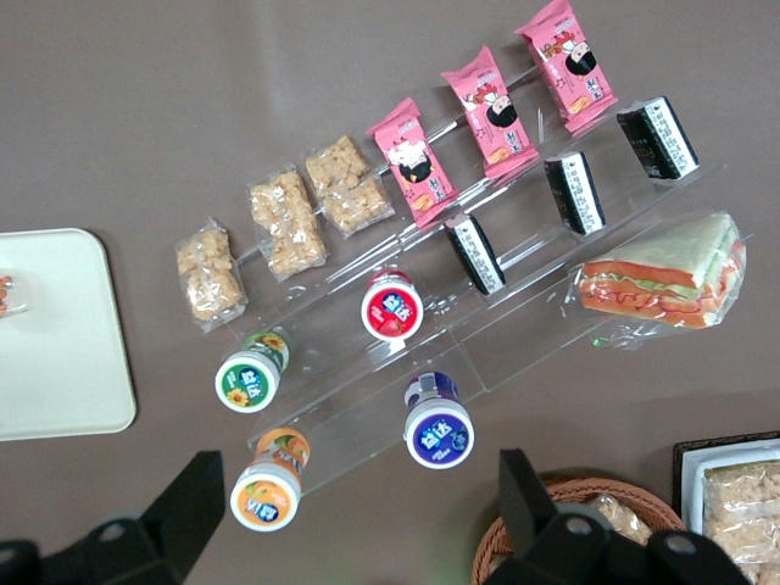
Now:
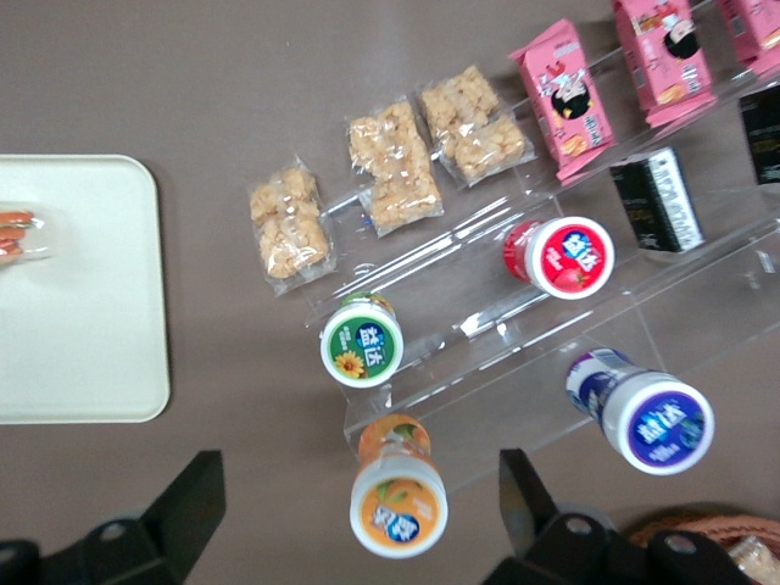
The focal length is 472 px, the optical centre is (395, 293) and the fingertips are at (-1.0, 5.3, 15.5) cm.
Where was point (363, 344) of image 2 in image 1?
[245, 383]
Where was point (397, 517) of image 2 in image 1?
[263, 505]
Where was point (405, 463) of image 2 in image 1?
[265, 469]
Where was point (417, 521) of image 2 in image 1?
[276, 507]
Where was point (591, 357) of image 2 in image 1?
[417, 380]
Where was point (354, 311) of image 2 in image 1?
[234, 361]
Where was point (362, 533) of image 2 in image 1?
[240, 516]
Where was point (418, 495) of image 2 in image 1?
[274, 490]
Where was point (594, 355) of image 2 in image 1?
[420, 378]
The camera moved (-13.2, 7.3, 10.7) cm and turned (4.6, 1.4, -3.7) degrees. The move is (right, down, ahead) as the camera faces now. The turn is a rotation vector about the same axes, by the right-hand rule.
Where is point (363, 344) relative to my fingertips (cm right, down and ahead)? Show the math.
In image 1: (245, 383)
Lens distortion: small
With the camera's turn undone = (245, 383) rotated by (-4.6, -1.4, 3.7) degrees = (222, 413)
Shift in x = 222 - 363 = -141 px
Pixels from centre = 222 - 395 = -173 px
Depth = (focal length * move right - pixels from centre * move ahead) / shift = (472 * (-13.2) - (-173) * 10.7) / (-141) = (-6230.4 - (-1851.1)) / (-141) = -4379.3 / (-141) = 31.1 cm
Right of the camera = (x - centre x) * depth / focal length = (363 - 395) * 31.1 / 472 = -2.1 cm
Down from the camera = (y - centre y) * depth / focal length = (344 - 293) * 31.1 / 472 = 3.4 cm
From the fingertips = (right, down, depth) - fingertips = (-2.1, 3.4, 31.1) - (-1.0, 5.3, 15.5) = (-1.1, -1.9, 15.6) cm
Between the fingers? no
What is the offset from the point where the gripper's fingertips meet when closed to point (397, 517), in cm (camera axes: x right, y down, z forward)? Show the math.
In image 1: (263, 505)
Lens distortion: small
With the camera's turn undone = (263, 505) rotated by (-4.6, -1.4, 3.7) degrees = (230, 544)
Shift in x = 230 - 397 = -167 px
Pixels from centre = 230 - 395 = -165 px
Depth = (focal length * move right - pixels from centre * move ahead) / shift = (472 * (-13.2) - (-165) * 10.7) / (-167) = (-6230.4 - (-1765.5)) / (-167) = -4464.9 / (-167) = 26.7 cm
Right of the camera = (x - centre x) * depth / focal length = (397 - 395) * 26.7 / 472 = 0.1 cm
Down from the camera = (y - centre y) * depth / focal length = (517 - 293) * 26.7 / 472 = 12.7 cm
From the fingertips = (right, down, depth) - fingertips = (0.1, 12.7, 26.7) - (-1.0, 5.3, 15.5) = (1.1, 7.4, 11.2) cm
Between the fingers? no
